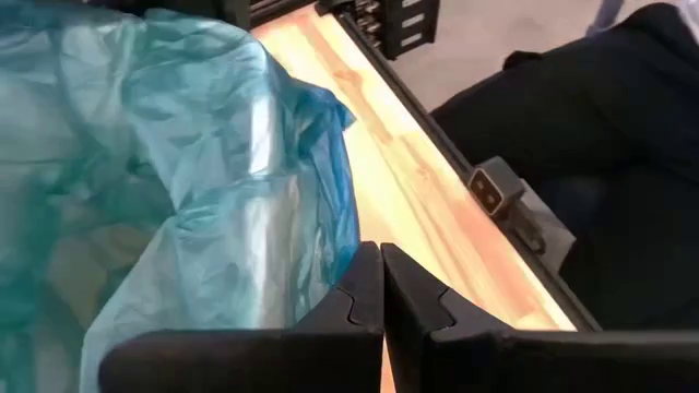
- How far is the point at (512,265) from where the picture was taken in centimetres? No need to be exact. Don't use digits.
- thirty-six centimetres
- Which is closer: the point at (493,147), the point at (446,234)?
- the point at (446,234)
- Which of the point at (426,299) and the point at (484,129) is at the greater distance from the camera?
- the point at (484,129)
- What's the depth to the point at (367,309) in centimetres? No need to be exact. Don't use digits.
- six centimetres
